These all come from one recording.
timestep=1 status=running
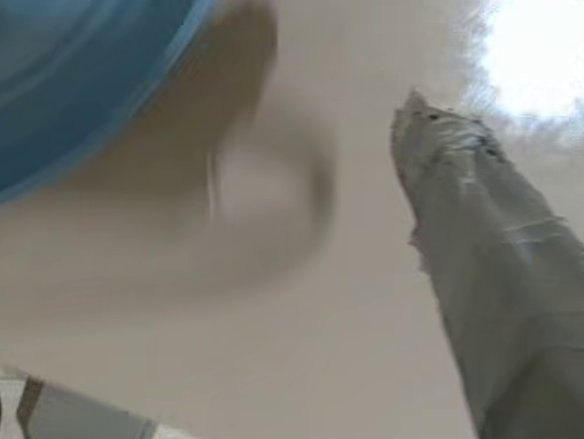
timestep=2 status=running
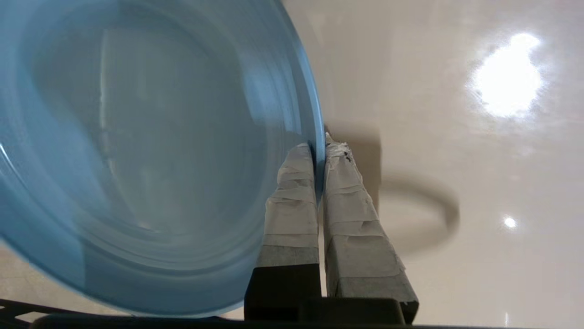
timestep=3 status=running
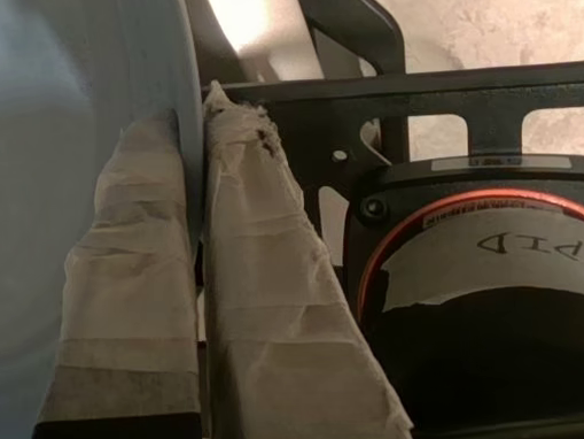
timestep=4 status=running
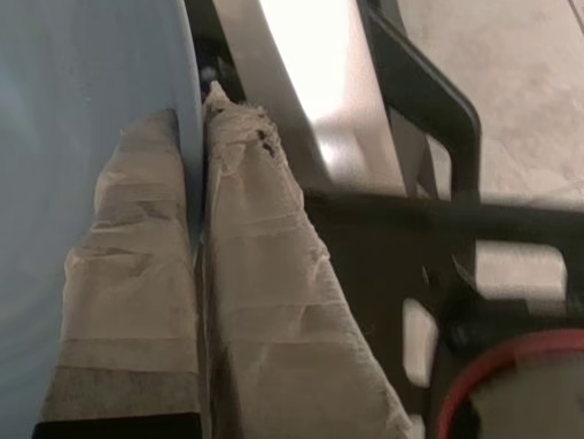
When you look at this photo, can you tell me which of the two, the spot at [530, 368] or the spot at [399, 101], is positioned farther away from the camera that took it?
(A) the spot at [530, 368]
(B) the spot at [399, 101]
B

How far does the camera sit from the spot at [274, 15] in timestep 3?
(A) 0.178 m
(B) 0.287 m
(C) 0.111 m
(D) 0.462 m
D

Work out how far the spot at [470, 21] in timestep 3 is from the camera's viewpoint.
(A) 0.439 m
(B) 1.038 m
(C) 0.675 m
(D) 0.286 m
C

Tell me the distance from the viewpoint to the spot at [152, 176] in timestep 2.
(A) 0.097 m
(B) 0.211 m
B

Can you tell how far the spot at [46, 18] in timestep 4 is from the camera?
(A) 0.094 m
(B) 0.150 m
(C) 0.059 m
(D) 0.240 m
B

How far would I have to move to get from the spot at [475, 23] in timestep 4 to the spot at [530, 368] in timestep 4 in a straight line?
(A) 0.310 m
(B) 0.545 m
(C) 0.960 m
B

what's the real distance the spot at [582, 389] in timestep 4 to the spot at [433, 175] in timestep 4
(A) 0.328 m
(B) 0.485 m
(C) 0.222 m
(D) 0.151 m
A

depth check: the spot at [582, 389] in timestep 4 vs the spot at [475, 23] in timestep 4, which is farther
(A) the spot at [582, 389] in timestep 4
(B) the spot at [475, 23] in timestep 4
B

